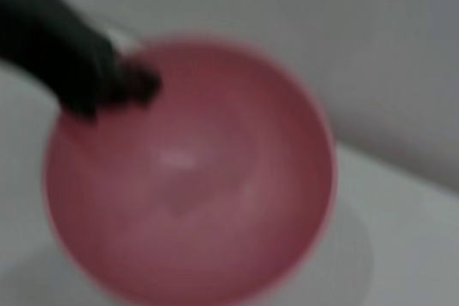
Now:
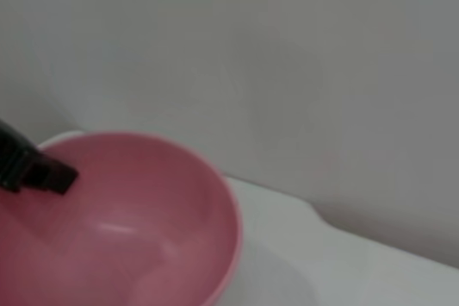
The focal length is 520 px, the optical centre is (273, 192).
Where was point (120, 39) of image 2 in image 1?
out of view
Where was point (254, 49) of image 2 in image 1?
out of view
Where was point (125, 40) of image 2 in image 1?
out of view
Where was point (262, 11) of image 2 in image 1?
out of view
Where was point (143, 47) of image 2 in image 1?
out of view
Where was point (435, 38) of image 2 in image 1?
out of view
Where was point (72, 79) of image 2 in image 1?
out of view
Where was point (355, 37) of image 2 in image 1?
out of view
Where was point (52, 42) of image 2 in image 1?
out of view
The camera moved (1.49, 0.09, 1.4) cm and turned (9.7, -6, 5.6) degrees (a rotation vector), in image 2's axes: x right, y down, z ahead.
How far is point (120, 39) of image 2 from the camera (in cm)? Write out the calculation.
In image 1: out of view, so can't triangulate
Depth by eye ≈ 53.9 cm
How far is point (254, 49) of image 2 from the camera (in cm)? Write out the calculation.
In image 1: out of view, so can't triangulate
Depth by eye ≈ 45.4 cm
